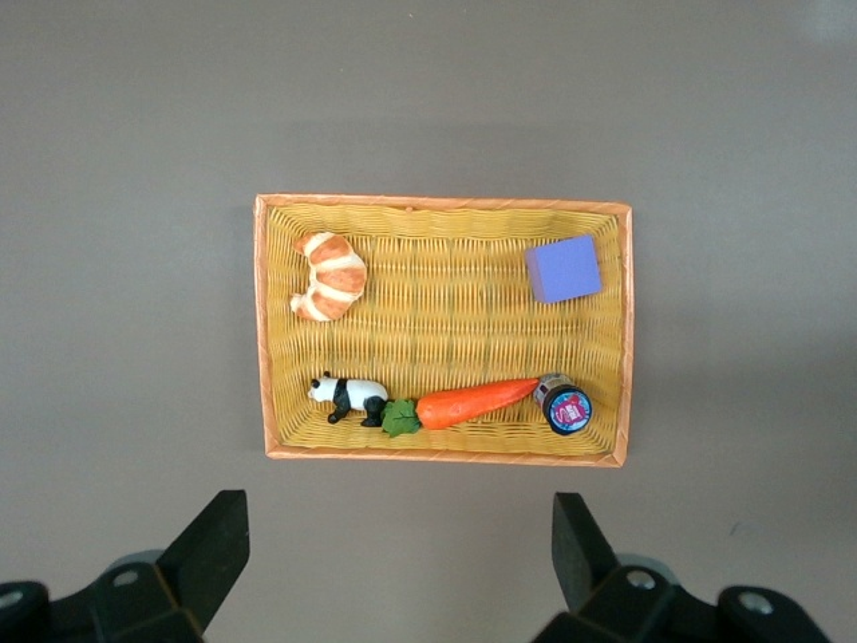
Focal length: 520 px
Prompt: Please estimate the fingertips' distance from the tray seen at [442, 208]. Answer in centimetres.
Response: 42.3 centimeters

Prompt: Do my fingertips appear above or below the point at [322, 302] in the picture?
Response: below

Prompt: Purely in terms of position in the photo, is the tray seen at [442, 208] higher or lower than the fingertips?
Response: higher

